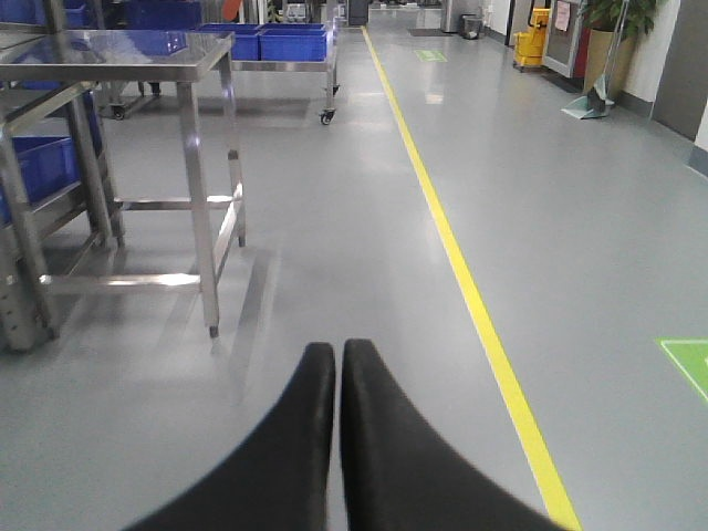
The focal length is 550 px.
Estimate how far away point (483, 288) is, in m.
1.877
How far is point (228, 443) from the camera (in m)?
1.279
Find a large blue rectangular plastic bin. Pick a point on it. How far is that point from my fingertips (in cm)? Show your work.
Where the fingertips would meet: pixel (342, 376), depth ≈ 12.0 cm
Large blue rectangular plastic bin: pixel (281, 44), depth ≈ 349.2 cm
Ahead = object depth - fingertip depth = 349.2 - 12.0 = 337.2 cm
Right of the fingertips ≈ -38.0 cm
Down from the fingertips ≈ -126.8 cm
Distance = √(ahead² + right² + down²) = √(337.2² + (-38.0)² + (-126.8)²) = 362.3 cm
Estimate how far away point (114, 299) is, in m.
1.800
